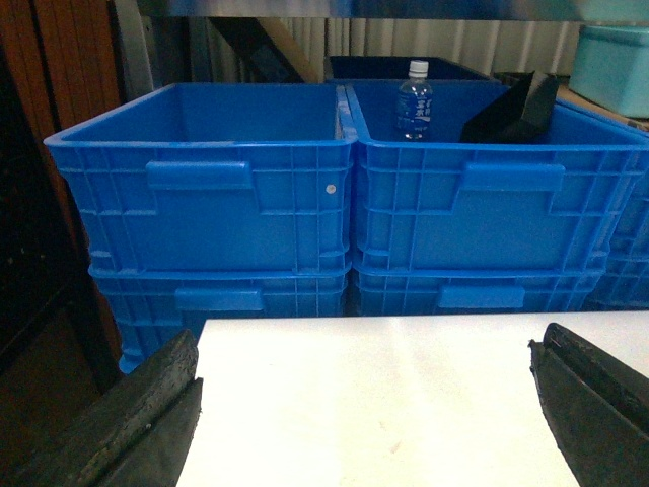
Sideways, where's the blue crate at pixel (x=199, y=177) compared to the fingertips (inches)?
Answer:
Left by 5.4 in
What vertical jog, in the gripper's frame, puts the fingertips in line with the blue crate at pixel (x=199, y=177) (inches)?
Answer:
Down by 2.7 in
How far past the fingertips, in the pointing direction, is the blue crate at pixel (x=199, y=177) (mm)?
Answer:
308 mm
